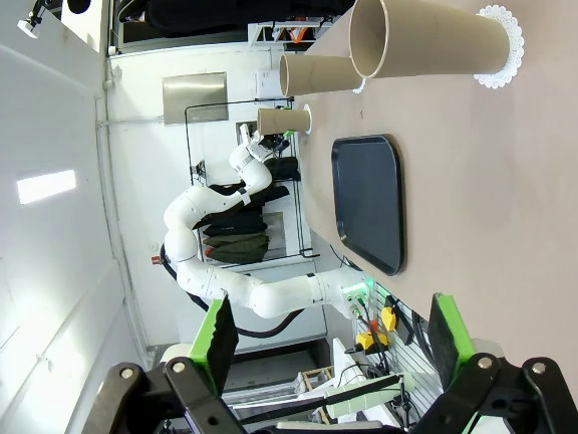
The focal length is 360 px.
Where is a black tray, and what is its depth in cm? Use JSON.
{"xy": [366, 172], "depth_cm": 73.9}
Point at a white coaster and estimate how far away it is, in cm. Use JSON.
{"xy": [496, 12], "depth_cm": 33.5}
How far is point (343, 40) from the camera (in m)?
0.761
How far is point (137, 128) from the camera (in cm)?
406.7
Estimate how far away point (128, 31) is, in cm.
391.3
